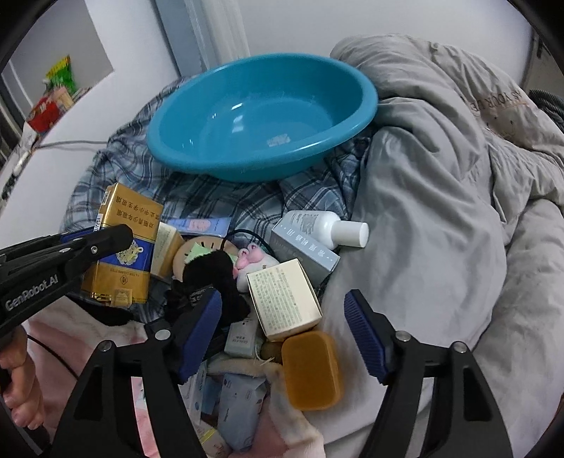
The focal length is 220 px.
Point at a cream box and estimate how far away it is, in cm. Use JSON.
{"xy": [283, 299], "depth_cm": 14.9}
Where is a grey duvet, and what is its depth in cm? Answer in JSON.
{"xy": [440, 211], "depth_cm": 15.0}
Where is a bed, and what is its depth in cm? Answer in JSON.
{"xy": [411, 235], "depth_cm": 15.1}
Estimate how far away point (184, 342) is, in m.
0.068
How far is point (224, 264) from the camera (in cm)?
18.7
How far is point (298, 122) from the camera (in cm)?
34.6
